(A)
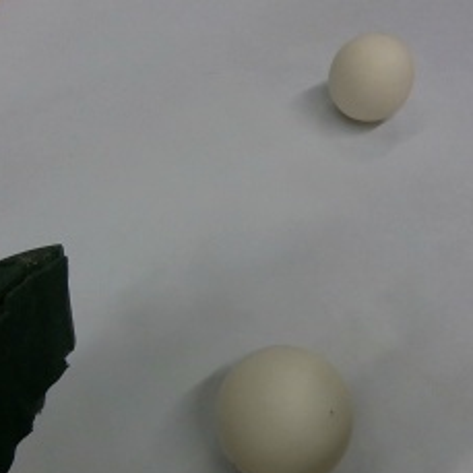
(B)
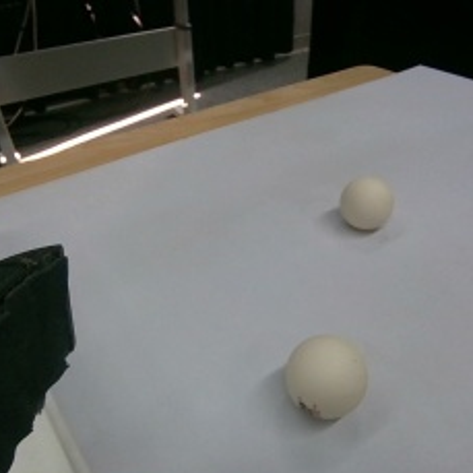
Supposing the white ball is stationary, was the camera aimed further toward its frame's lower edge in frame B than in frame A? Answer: no
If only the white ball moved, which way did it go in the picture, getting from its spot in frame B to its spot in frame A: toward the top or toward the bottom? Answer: toward the top
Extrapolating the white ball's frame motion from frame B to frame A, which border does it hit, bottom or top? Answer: top
